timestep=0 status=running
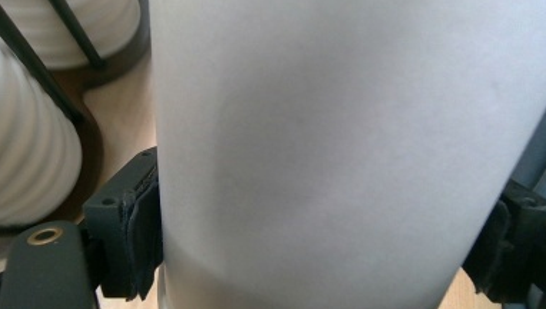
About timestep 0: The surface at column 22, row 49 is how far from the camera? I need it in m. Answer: 0.119
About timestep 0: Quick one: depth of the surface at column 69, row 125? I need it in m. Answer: 0.164
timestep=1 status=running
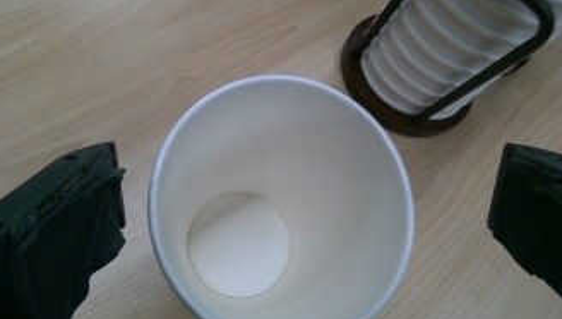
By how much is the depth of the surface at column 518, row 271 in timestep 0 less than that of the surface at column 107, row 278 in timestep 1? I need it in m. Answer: 0.127
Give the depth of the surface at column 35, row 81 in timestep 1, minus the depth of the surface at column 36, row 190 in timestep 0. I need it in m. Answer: 0.083
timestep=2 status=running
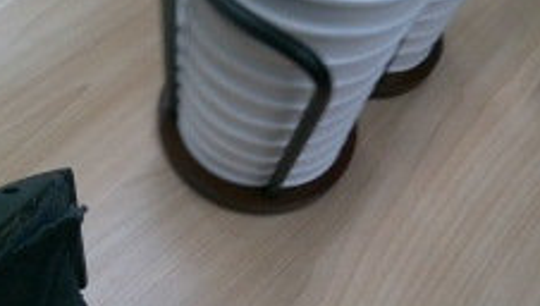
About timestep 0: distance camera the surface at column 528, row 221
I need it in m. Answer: 0.063
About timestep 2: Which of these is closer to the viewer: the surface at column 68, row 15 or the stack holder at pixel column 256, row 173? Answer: stack holder at pixel column 256, row 173
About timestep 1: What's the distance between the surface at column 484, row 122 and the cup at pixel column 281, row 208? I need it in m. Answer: 0.190
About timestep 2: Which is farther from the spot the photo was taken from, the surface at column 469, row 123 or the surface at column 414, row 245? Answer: surface at column 469, row 123
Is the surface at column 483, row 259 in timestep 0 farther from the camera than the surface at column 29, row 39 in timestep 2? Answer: no
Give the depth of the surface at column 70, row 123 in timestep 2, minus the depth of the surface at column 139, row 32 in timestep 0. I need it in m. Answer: 0.065
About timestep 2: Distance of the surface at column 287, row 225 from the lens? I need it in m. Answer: 0.262
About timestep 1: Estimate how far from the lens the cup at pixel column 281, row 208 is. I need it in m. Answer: 0.219
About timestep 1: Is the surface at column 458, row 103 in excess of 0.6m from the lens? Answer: no
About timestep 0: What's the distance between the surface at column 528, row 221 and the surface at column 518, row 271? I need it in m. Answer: 0.012
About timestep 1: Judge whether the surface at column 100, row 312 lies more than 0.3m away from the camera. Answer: no
